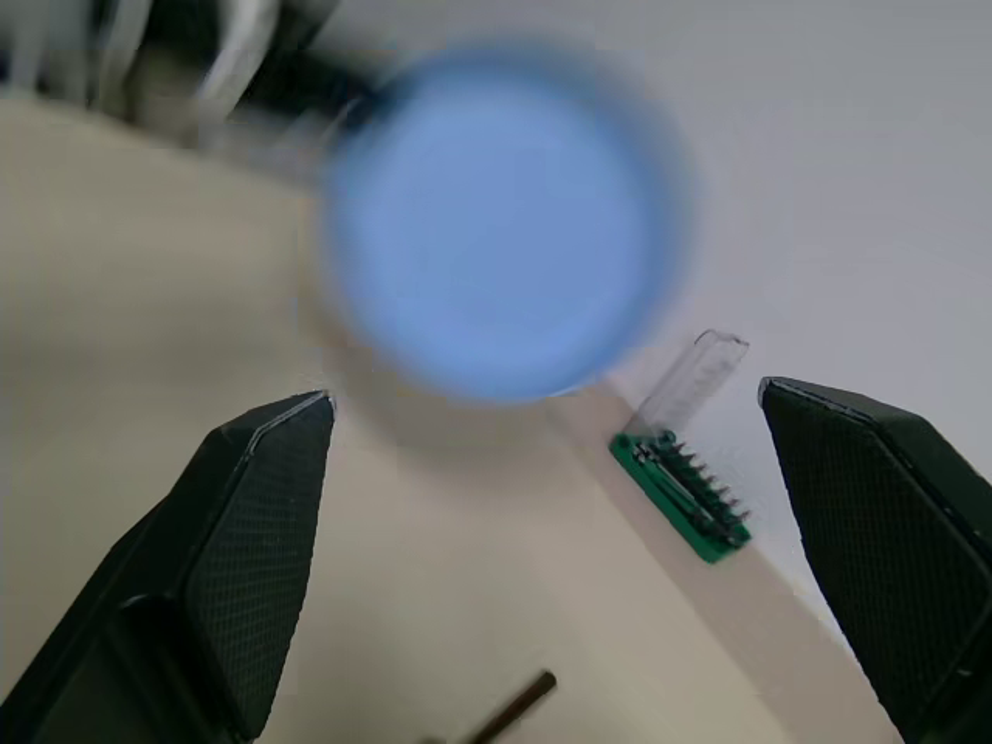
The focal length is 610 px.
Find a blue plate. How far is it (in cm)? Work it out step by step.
Position in the image: (538, 223)
Edges: (374, 116), (643, 333)
Apparent size = √((643 - 374)² + (333 - 116)²) = 346 px
Real size ≈ 18.4 cm
Depth = focal length × real size / apparent size = 610 × 18.4 / 346 = 32.4 cm
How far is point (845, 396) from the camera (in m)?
0.085
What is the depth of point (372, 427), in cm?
41.6
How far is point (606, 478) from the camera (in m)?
0.573
